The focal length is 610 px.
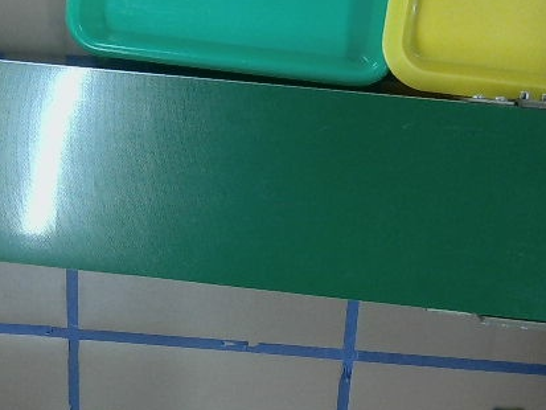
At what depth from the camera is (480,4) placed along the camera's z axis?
0.472 metres

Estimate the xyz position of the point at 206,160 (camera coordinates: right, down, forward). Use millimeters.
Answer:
(-47, -31, 435)

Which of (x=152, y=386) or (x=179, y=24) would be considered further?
(x=152, y=386)

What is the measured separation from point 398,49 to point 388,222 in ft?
0.420

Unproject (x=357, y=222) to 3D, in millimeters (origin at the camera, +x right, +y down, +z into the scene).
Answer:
(60, 13, 439)

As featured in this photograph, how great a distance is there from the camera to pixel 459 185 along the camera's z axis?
0.431m

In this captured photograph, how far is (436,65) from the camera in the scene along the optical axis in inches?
18.50

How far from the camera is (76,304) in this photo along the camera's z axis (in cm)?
54.1

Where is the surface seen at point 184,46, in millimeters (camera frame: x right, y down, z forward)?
(-69, -122, 475)

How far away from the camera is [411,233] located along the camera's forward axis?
438mm

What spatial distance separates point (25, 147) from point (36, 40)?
0.358 feet

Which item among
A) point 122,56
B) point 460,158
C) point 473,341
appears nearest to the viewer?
point 460,158

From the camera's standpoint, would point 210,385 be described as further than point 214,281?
Yes

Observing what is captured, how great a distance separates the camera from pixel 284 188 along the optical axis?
1.433ft

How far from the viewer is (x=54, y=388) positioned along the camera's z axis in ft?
1.834

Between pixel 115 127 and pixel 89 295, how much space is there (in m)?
0.178

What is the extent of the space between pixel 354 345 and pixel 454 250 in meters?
0.144

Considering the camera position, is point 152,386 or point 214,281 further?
point 152,386

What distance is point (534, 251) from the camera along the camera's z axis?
43.6 centimetres

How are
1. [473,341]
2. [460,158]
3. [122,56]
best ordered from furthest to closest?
[473,341]
[122,56]
[460,158]

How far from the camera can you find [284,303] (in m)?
0.531

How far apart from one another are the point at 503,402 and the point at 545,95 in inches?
10.73

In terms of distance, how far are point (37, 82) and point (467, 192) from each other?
0.311 m
